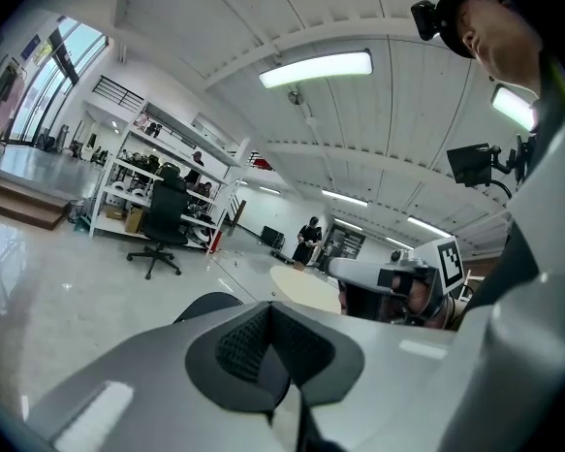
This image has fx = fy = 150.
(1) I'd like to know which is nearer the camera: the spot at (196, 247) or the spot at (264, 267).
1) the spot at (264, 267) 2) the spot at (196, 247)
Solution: 2) the spot at (196, 247)
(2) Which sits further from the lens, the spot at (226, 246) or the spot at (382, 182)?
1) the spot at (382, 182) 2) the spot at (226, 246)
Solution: 2) the spot at (226, 246)
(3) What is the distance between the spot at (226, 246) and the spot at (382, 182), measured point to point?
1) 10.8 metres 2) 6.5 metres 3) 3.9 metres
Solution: 3) 3.9 metres
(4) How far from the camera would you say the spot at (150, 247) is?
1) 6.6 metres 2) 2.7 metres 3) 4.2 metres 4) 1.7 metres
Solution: 4) 1.7 metres
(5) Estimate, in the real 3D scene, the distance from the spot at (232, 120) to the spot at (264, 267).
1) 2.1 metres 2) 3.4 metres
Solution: 2) 3.4 metres
